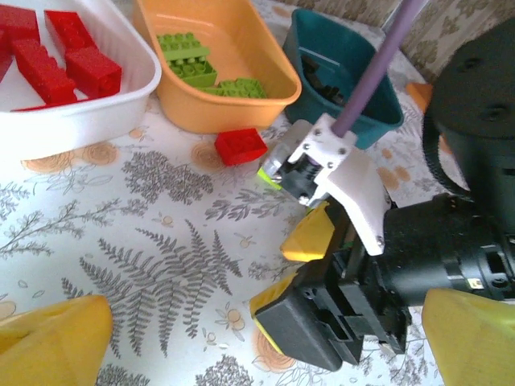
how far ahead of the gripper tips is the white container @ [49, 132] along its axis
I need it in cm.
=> Roughly 15.9 cm.
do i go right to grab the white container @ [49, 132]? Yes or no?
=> no
